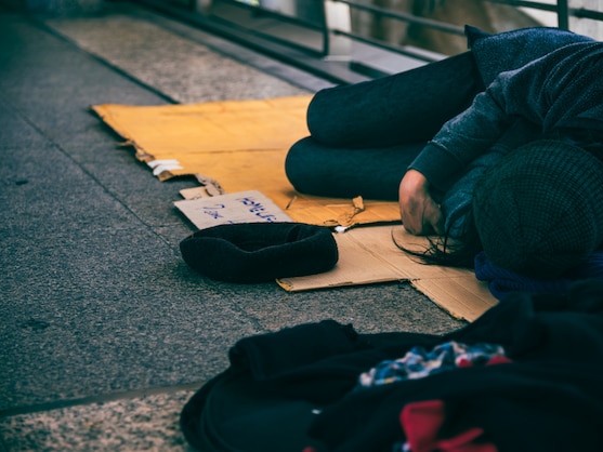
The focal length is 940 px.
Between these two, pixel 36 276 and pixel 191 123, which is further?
pixel 191 123

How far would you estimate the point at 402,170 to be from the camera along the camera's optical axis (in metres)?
2.84

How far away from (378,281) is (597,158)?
23.8 inches

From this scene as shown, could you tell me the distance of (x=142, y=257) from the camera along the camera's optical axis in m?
2.49

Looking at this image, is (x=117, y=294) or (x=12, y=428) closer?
(x=12, y=428)

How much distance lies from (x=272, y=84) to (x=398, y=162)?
222 centimetres

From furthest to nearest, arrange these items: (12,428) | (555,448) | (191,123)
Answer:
(191,123), (12,428), (555,448)

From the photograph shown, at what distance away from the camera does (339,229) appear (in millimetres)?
2674

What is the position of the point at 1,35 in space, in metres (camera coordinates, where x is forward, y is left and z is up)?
(6.32, 2.01, 1.28)

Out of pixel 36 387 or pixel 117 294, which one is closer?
pixel 36 387

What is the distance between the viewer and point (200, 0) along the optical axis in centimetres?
734

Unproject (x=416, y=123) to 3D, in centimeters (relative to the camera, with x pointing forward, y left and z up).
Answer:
(282, -34, 31)

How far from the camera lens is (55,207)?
2.92 meters

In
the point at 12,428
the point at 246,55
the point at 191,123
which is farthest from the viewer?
the point at 246,55

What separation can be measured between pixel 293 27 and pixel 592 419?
5.84 metres

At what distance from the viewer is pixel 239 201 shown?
9.39ft

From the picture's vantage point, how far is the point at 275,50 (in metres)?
5.92

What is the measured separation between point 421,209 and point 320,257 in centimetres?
37

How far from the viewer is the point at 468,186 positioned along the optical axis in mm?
2425

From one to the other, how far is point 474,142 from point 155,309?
93 centimetres

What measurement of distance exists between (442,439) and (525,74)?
1.24 metres

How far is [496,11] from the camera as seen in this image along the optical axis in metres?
4.40

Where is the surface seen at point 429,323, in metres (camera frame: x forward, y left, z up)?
(2.11, -0.29, -0.22)
